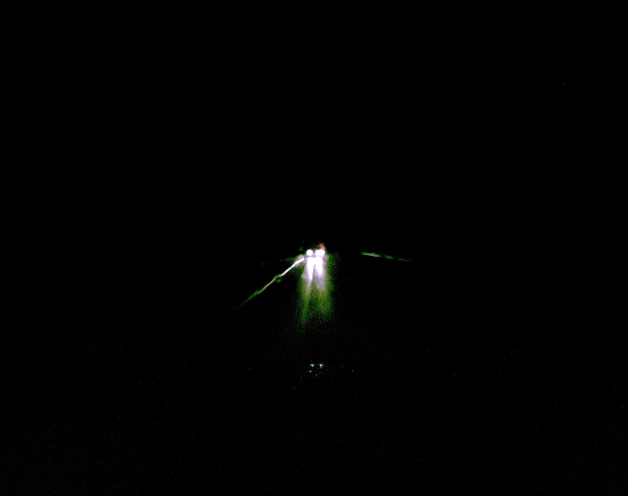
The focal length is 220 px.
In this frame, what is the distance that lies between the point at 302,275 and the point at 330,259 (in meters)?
14.9

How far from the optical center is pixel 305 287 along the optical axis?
374 inches

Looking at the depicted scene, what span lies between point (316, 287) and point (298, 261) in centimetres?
1724

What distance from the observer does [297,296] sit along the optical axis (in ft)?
25.5

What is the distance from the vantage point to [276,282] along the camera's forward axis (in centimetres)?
1151

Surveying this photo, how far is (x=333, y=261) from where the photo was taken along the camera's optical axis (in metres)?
24.0

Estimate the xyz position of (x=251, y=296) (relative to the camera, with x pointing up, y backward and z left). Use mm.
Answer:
(-1539, -7417, 2150)

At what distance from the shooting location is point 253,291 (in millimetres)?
8013

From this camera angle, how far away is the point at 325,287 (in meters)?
9.46

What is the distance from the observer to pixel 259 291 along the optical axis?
8416mm

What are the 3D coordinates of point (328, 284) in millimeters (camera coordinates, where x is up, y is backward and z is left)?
(-1559, -10199, -634)

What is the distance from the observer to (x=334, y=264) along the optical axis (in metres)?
20.7

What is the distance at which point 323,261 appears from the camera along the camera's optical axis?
83.4 ft

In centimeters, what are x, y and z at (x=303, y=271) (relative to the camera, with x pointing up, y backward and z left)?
(-154, -1638, 83)
